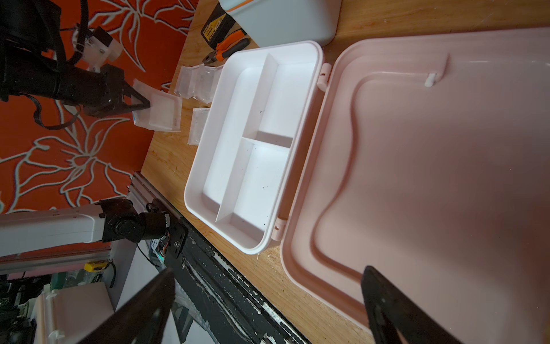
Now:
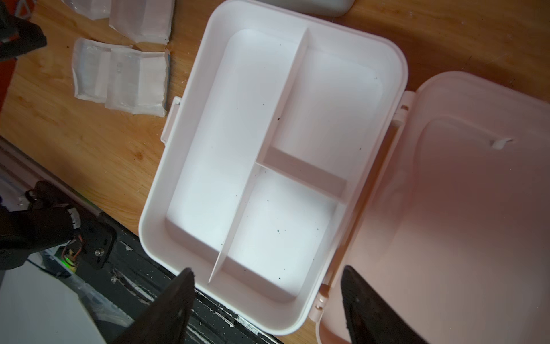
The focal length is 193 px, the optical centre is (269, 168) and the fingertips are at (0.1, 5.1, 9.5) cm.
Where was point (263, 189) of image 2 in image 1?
[254, 160]
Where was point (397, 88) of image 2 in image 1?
[316, 65]
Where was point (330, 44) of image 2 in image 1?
[285, 57]
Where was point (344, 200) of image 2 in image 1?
[291, 149]
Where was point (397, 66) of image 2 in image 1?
[315, 52]
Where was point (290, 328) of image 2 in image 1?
[259, 247]
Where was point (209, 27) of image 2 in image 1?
[221, 75]
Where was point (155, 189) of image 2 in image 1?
[192, 172]
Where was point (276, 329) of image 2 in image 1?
[250, 248]
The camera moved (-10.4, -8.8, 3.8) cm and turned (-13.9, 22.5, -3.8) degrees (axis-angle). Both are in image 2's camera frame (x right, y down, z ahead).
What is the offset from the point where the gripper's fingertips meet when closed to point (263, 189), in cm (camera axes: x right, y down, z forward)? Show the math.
In image 1: (254, 160)
Lens distortion: small
Without the rotation = (254, 160) rotated by (13.9, -22.5, 3.8) degrees = (170, 103)
Parallax in x = 170 - 263 = -93 px
Pixels from centre = 170 - 269 = -99 px
Depth = (focal length * move right - pixels from centre * move ahead) / parallax = (193 * (-10.4) - (-99) * 3.8) / (-93) = (-2007.2 - (-376.2)) / (-93) = -1631 / (-93) = 17.5 cm
Right of the camera = (x - centre x) * depth / focal length = (263 - 269) * 17.5 / 193 = -0.5 cm
Down from the camera = (y - centre y) * depth / focal length = (189 - 168) * 17.5 / 193 = 1.9 cm
From the fingertips = (right, down, depth) - fingertips = (-0.5, 1.9, 17.5) - (0.1, 5.1, 9.5) = (-0.6, -3.2, 8.0) cm
Is that point where the fingertips would close? no
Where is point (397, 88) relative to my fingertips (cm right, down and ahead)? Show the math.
In image 1: (316, 65)
Lens distortion: small
Without the rotation = (316, 65) rotated by (13.9, -22.5, 3.8) degrees = (250, 0)
Parallax in x = 250 - 397 = -147 px
Pixels from centre = 250 - 269 = -19 px
Depth = (focal length * move right - pixels from centre * move ahead) / parallax = (193 * (-10.4) - (-19) * 3.8) / (-147) = (-2007.2 - (-72.2)) / (-147) = -1935 / (-147) = 13.2 cm
Right of the camera: about 8.8 cm
Down from the camera: about -5.1 cm
From the fingertips = (right, down, depth) - fingertips = (8.8, -5.1, 13.2) - (0.1, 5.1, 9.5) = (8.7, -10.2, 3.7) cm
Is that point where the fingertips would close? no
